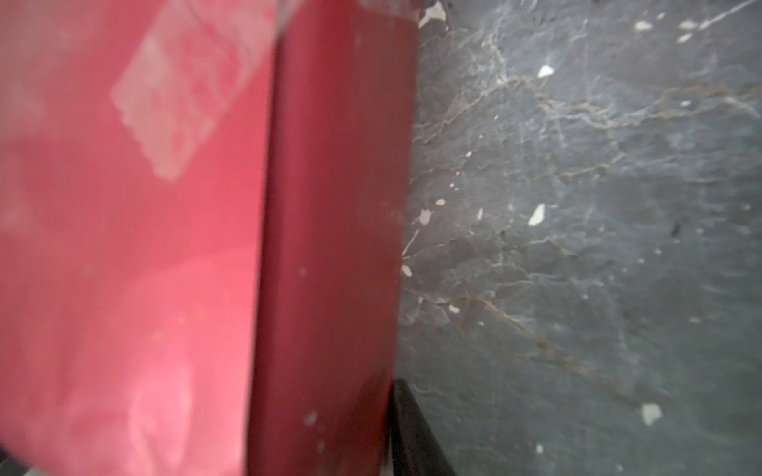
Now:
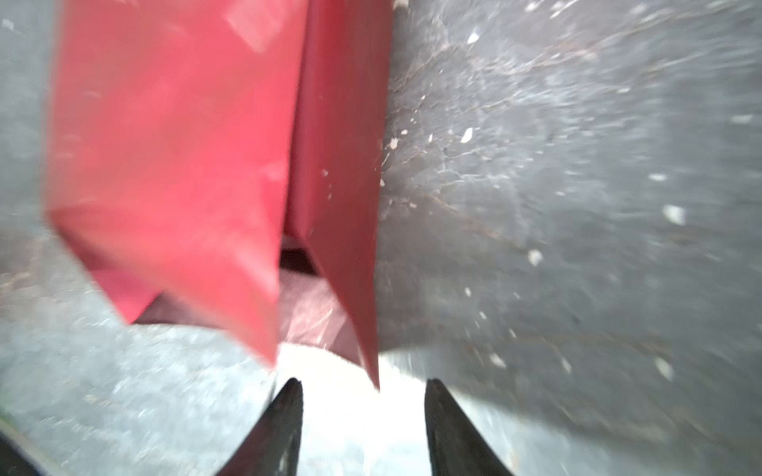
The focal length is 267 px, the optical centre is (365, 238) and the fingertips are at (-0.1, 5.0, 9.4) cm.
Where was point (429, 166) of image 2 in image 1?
[479, 256]
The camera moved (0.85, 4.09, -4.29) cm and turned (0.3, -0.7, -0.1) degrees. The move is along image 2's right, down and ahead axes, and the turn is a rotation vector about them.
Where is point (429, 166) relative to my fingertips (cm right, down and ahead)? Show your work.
Match in image 1: (479, 256)
Lens distortion: small
Without the rotation = (479, 256) rotated by (-0.3, 0.7, 0.1) degrees = (483, 258)
Parallax in y = 258 - 166 = 92 px
Pixels from centre = 258 - 238 = 20 px
Depth = (focal length * move down - pixels from centre * move ahead) / parallax = (267 * 4.09 - 20 * (-4.29)) / 92 = (1092.03 - (-85.8)) / 92 = 1177.83 / 92 = 12.8 cm
Right of the camera ~ 3.1 cm
Down from the camera ~ -3.2 cm
Offset = (right, down, depth) - fingertips = (3.1, -3.2, 12.8) - (-0.1, 5.0, 9.4) = (3.2, -8.2, 3.4) cm
Would closing now pinch that exact spot? no
